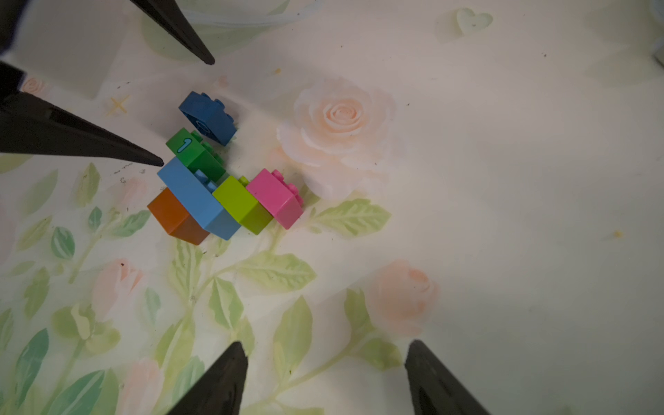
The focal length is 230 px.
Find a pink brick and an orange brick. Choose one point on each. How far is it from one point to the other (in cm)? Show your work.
Pink brick: at (277, 196), depth: about 16.0 cm
Orange brick: at (171, 215), depth: about 16.7 cm
Offset in the image plane: about 7.8 cm
Depth offset = 16.7 - 16.0 = 0.7 cm
Distance = sqrt(offset in the image plane^2 + depth offset^2) = sqrt(7.8^2 + 0.7^2) = 7.8 cm
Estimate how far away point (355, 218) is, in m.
0.180
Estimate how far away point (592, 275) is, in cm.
14.8
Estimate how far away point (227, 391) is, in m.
0.076
